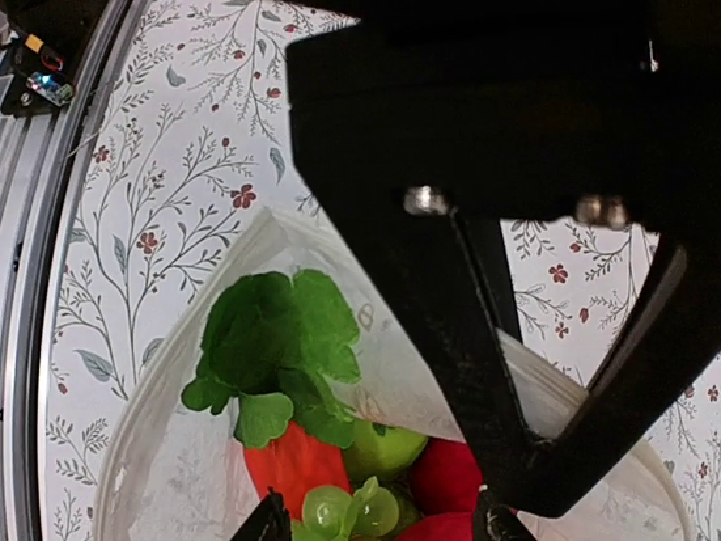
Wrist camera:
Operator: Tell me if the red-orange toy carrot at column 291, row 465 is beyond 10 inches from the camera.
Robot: no
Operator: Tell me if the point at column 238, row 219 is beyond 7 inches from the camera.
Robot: yes
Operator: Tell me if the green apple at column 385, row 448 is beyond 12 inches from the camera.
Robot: no
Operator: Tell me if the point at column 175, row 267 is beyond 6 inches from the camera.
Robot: yes
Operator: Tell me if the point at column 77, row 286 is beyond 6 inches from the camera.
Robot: yes
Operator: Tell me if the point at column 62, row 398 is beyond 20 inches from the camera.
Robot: no
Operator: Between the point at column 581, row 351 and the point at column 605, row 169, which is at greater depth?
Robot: the point at column 581, row 351
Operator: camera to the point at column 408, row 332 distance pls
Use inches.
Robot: 2.6 inches
